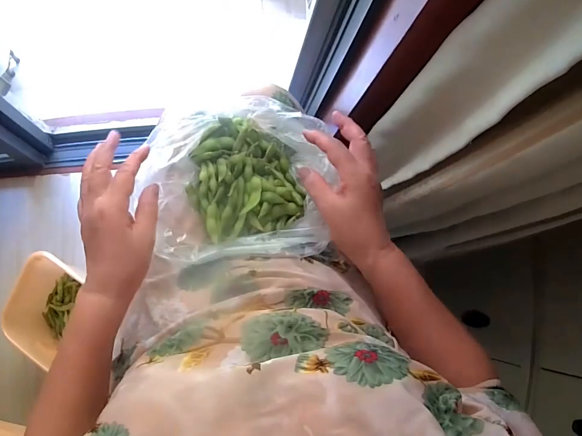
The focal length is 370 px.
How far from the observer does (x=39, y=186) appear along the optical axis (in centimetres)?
86.5

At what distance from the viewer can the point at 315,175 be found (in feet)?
1.253

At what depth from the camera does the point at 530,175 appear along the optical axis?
332mm

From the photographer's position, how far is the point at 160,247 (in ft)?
1.203

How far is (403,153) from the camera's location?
510 millimetres

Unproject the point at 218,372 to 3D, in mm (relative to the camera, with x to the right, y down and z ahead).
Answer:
(-48, 108, 237)

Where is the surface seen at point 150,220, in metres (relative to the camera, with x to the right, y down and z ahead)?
(-0.132, 0.002, 0.331)

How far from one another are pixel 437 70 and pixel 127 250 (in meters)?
0.364

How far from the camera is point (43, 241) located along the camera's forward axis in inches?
33.37

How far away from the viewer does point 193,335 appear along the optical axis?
0.975 ft

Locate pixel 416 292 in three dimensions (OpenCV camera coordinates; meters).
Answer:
(0.124, 0.071, 0.342)

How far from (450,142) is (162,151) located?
33.7 cm

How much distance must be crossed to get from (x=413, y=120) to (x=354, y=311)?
0.252 meters

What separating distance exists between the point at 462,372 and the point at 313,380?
197 millimetres

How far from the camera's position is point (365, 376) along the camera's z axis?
0.233m

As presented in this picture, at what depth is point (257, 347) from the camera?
0.287m
